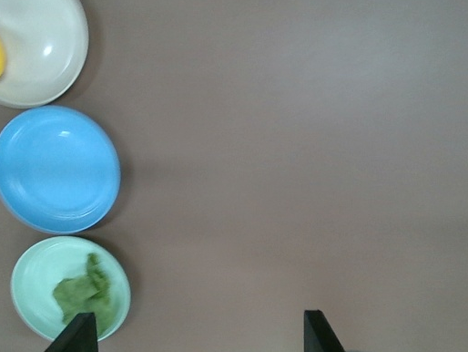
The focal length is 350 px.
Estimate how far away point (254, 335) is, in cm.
60.3
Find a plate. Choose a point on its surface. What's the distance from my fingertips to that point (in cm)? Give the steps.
Where the fingertips would meet: at (201, 315), depth ≈ 16.4 cm
Plate: at (55, 161), depth ≈ 52.9 cm
Forward = object depth - fingertip depth = 52.9 - 16.4 = 36.5 cm
Right of the fingertips ≈ -24.5 cm
Down from the fingertips ≈ -9.7 cm
Total distance = √(forward² + right² + down²) = √(36.5² + (-24.5)² + (-9.7)²) = 45.0 cm
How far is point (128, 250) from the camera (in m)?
0.575
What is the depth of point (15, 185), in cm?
53.3
